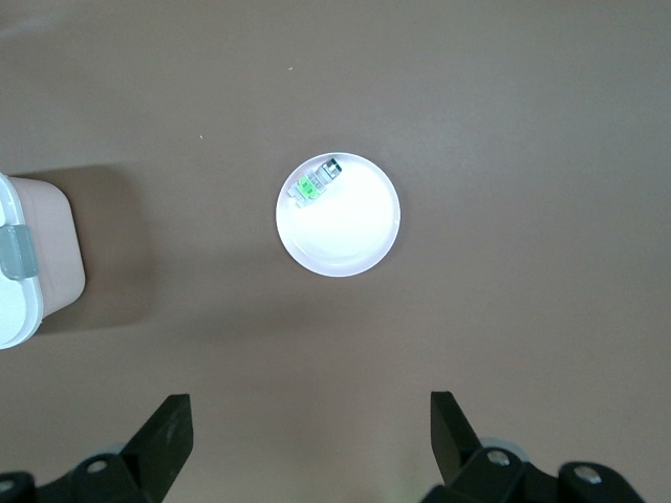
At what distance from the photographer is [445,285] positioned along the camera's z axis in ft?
2.07

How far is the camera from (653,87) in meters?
0.58

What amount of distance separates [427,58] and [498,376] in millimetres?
504

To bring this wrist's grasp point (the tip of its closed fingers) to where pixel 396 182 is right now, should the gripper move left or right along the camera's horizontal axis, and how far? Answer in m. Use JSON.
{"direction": "right", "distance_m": 0.099}

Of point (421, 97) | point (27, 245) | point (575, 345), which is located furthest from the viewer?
point (575, 345)

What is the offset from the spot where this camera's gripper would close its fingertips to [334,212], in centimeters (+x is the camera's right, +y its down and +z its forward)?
(0.6, -12.2, 45.4)

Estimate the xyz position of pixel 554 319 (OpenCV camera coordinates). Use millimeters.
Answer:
(340, 104, 634)

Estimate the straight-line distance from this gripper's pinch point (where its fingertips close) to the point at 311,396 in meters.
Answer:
0.54

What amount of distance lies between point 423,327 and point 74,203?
1.911 ft

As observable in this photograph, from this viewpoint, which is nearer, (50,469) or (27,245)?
(27,245)

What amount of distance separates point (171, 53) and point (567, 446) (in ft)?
2.89

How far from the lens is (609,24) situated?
56.9 centimetres

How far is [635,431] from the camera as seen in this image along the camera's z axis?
657mm

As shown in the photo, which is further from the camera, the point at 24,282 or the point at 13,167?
the point at 13,167

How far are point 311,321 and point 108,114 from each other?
17.50 inches

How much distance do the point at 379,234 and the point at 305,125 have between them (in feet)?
0.65

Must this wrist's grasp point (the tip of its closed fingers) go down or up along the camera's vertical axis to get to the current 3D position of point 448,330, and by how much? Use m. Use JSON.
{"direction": "down", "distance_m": 0.063}

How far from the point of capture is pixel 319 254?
0.63 m

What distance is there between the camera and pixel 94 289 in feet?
2.14

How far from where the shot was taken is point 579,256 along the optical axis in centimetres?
61.8

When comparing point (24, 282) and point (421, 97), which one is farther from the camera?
point (421, 97)

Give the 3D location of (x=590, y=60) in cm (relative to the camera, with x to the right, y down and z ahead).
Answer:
(36.3, -27.7, 57.7)

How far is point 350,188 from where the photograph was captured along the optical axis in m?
0.61

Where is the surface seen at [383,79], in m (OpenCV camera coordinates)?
(0.066, -0.254, 0.590)

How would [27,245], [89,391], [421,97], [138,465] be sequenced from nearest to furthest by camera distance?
[138,465] < [27,245] < [421,97] < [89,391]

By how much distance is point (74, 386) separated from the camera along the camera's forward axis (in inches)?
26.76

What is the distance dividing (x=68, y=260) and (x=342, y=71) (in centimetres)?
48.9
